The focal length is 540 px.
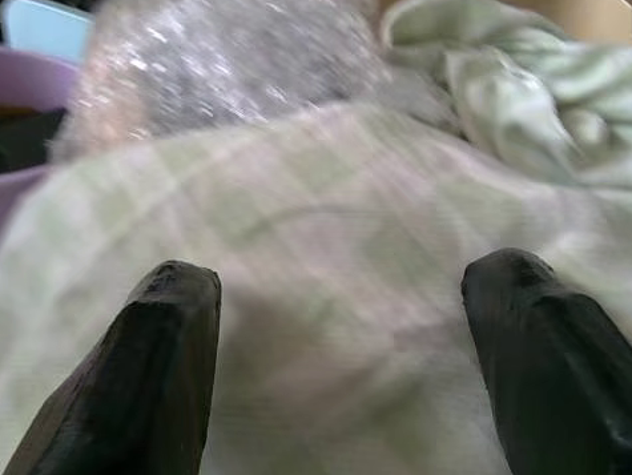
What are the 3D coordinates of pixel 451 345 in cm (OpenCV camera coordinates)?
(2.5, 2.0, 10.1)

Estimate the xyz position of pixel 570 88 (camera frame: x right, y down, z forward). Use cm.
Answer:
(10.5, -6.2, 22.3)

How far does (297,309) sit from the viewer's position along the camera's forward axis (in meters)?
0.110

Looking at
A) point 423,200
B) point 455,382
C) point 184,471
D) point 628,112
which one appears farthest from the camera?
point 628,112

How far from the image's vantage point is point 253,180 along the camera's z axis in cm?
14.0

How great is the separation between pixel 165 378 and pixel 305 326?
0.045 meters

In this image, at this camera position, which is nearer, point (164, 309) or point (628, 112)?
point (164, 309)

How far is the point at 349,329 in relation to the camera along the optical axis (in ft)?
0.343

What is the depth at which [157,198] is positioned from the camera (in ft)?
0.462

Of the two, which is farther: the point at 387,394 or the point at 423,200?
the point at 423,200

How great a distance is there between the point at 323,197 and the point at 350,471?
2.57 inches

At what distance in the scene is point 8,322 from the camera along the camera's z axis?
0.470ft

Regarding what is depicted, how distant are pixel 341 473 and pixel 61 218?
10.7cm

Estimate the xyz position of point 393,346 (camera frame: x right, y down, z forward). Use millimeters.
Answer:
(14, 21, 101)

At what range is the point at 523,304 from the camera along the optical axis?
7.9 cm

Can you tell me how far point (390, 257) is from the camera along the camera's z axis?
0.389 ft

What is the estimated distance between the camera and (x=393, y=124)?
15.8cm

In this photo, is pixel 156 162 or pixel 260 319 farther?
pixel 156 162

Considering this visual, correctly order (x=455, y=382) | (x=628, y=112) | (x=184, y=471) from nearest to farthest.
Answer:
(x=184, y=471)
(x=455, y=382)
(x=628, y=112)

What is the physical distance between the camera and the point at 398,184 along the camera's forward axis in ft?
0.443

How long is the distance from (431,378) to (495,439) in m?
0.015

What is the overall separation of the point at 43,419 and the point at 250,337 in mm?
48

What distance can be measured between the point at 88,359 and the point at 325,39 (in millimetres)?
186
